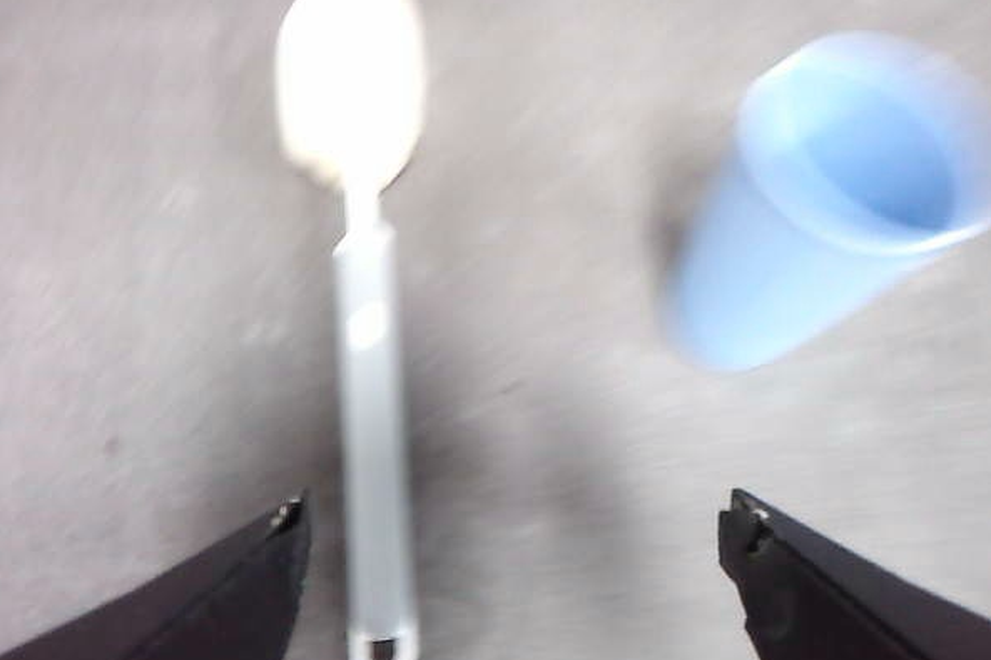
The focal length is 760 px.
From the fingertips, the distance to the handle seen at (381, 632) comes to 14.0 cm.
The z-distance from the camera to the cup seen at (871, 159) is 28.0 cm.
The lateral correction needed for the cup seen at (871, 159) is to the right.
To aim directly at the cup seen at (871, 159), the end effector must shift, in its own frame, up.
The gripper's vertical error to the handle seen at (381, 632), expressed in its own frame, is 9.8 cm down.
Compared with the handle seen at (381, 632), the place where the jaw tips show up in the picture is higher.
